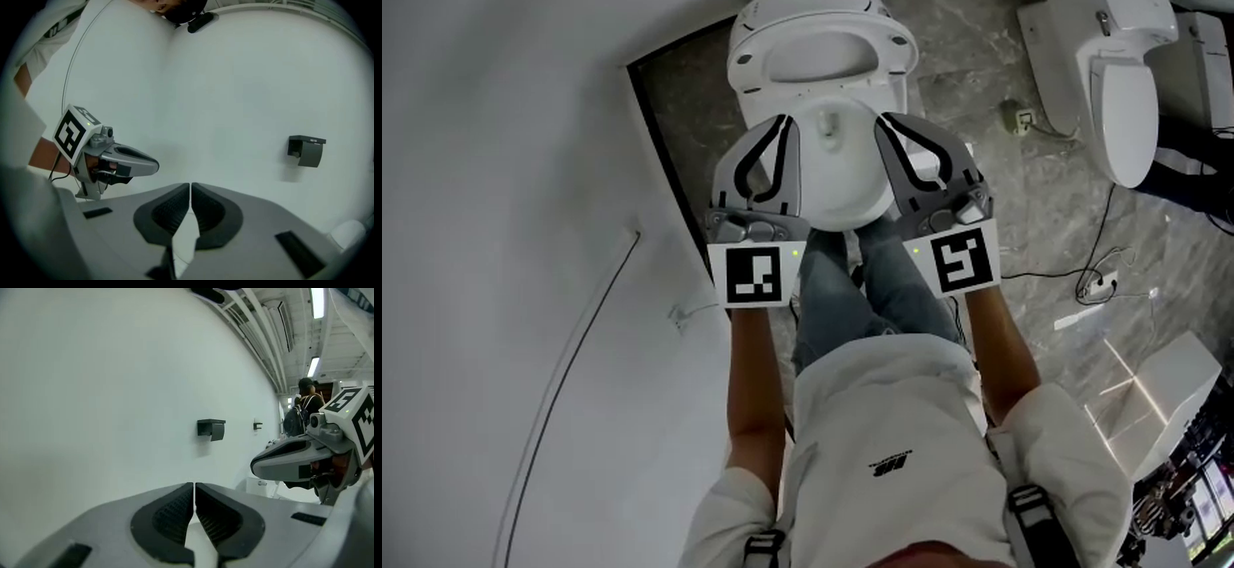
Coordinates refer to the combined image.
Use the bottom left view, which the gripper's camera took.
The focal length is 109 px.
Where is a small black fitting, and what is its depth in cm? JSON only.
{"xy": [211, 428], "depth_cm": 62.0}
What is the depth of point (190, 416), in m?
0.643
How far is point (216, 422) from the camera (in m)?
0.646
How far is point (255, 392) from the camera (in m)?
1.575
